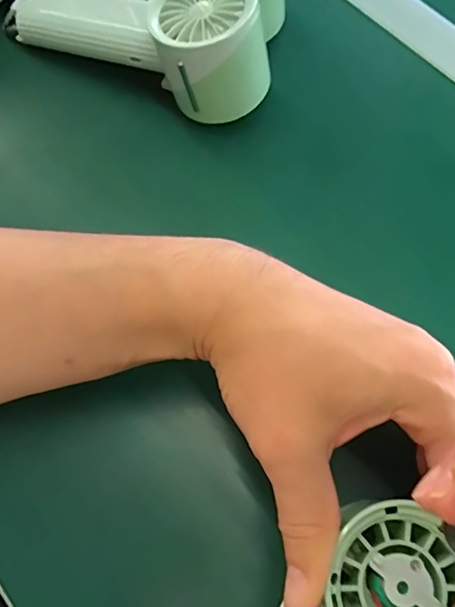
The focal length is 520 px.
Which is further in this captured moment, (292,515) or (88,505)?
(88,505)

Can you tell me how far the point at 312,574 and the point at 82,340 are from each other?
0.415 ft

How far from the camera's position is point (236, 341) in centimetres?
20.1

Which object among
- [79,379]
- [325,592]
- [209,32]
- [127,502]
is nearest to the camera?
[325,592]

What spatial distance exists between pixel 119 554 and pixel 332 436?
7.23 inches

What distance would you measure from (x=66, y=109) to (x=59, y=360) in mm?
212

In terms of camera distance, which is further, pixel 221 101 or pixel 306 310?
pixel 221 101

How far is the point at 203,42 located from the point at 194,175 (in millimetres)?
148

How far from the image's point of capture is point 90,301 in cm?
20.4

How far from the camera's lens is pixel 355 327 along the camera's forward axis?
0.189 metres

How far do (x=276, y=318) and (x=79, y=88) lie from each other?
24.8cm

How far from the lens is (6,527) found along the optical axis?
0.283 meters

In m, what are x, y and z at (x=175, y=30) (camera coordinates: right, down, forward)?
(-0.028, -0.149, 0.284)

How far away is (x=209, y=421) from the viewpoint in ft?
1.016

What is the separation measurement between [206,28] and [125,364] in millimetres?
185

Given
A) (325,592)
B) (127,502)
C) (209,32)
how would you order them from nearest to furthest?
1. (325,592)
2. (209,32)
3. (127,502)

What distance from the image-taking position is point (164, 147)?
0.392 metres

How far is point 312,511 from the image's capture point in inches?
7.60

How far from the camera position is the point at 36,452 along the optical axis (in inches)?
11.12

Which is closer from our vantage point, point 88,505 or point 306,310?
point 306,310

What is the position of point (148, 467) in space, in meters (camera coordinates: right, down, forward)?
(-0.047, 0.097, 0.308)

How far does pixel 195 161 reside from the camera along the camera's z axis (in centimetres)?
40.6

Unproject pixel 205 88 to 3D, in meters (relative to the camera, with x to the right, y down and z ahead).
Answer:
(-0.013, -0.125, 0.302)
